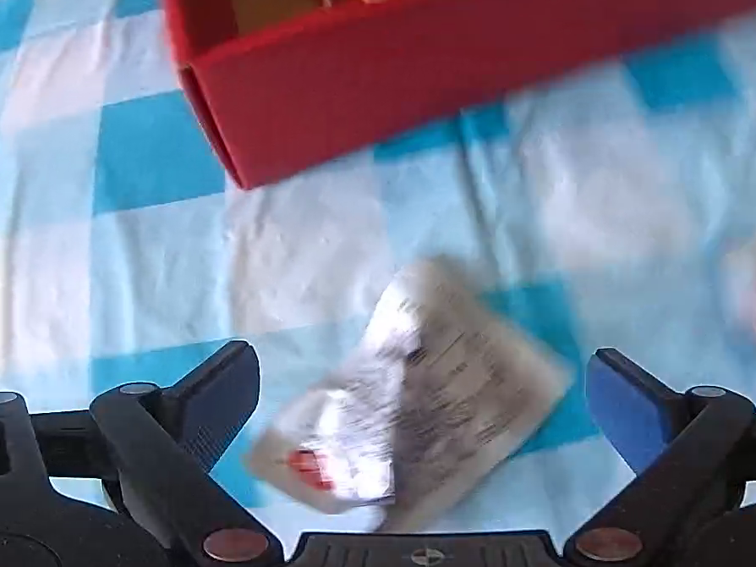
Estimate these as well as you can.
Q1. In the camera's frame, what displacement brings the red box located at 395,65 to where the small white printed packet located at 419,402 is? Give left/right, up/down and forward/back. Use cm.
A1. 0.8 cm right; 10.2 cm down; 2.1 cm back

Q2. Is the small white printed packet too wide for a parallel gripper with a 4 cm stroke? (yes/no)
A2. Yes

